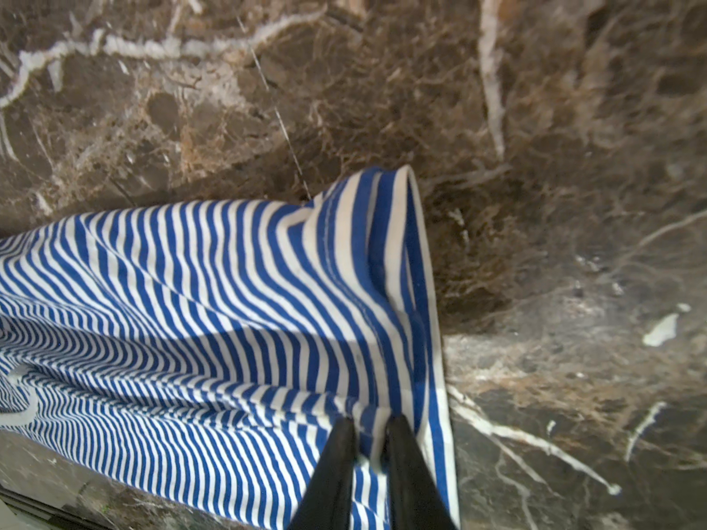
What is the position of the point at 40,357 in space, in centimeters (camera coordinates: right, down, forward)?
(-23.7, 6.6, 24.1)

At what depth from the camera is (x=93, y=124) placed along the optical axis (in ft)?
0.451

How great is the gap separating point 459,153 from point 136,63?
124 millimetres

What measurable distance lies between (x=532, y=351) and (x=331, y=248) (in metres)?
0.077

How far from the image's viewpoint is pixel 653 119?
0.067 meters

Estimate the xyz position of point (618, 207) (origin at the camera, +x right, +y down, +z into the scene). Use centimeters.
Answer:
(7.2, -1.4, 7.6)

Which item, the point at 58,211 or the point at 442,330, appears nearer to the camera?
the point at 442,330

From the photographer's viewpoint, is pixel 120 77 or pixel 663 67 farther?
pixel 120 77

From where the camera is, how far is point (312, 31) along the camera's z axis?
0.089 m

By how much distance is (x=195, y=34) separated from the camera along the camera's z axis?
104 mm

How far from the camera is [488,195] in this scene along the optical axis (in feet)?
0.286

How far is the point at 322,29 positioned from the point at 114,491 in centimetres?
44.5

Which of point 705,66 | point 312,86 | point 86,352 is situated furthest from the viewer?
point 86,352

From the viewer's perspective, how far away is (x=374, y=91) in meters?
0.089

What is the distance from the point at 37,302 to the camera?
204mm

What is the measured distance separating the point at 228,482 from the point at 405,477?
18.9 centimetres

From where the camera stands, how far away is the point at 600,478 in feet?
0.355

